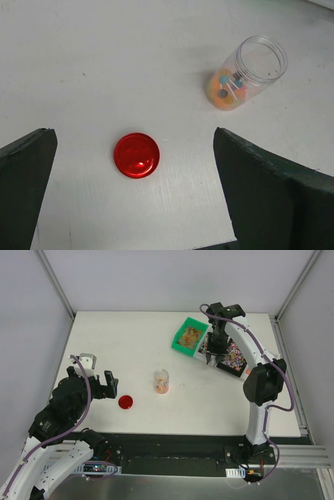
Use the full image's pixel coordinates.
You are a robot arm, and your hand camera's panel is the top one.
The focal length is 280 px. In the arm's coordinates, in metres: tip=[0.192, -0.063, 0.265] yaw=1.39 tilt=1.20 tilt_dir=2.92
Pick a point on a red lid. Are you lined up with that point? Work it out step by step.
Red lid: at (137, 156)
Spot straight below the gripper: (117, 168)
Offset right in the picture ~ 0.027 m
Offset up in the picture ~ 0.018 m
Picture right, in the arm's axes = (cos(yaw), sin(yaw)) = (cos(1.39), sin(1.39)) = (0.180, 0.984)
Picture up, in the arm's axes = (-sin(yaw), cos(yaw)) = (-0.984, 0.180)
Move = offset right * picture right + offset up * picture up = 0.027 * (0.180, 0.984) + 0.018 * (-0.984, 0.180) = (-0.013, 0.030) m
Goal = tip + move = (0.192, -0.063) + (-0.013, 0.030) = (0.179, -0.033) m
Distance to move = sqrt((-0.013)**2 + 0.030**2) = 0.033 m
Lined up (within 0.02 m)? 0.033 >= 0.02, so no
